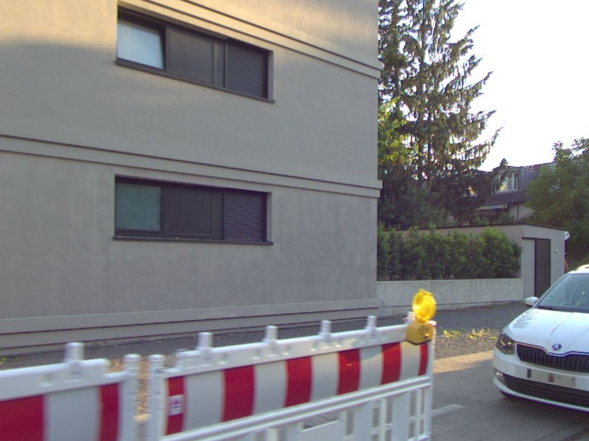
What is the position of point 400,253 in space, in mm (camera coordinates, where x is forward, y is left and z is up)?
(15152, -2916, -878)

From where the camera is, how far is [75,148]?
895 centimetres

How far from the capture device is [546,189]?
3054 centimetres

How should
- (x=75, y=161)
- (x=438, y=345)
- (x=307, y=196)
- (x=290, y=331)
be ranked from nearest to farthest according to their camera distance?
(x=75, y=161)
(x=438, y=345)
(x=290, y=331)
(x=307, y=196)

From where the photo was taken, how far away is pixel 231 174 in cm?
1088

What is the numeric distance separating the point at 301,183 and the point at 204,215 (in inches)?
96.1

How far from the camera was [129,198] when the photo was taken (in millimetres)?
9773

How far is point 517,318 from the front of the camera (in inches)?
232

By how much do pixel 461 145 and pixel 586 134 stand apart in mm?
10196

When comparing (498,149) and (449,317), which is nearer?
(449,317)

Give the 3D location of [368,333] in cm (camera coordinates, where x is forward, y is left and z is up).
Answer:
(1085, -146, -218)

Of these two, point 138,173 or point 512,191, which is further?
point 512,191

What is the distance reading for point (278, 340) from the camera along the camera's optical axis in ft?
32.7

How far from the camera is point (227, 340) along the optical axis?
985 centimetres

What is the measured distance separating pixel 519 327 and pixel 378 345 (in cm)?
390

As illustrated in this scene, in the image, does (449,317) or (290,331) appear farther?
(449,317)

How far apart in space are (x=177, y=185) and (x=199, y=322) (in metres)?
2.52

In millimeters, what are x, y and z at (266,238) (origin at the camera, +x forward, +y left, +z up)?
(11599, 588, -366)

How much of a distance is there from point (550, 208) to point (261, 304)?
1011 inches

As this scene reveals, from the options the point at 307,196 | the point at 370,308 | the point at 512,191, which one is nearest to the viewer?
the point at 307,196

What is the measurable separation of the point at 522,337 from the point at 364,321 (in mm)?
7477

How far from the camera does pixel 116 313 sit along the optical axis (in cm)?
918

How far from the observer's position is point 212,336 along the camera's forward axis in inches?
401
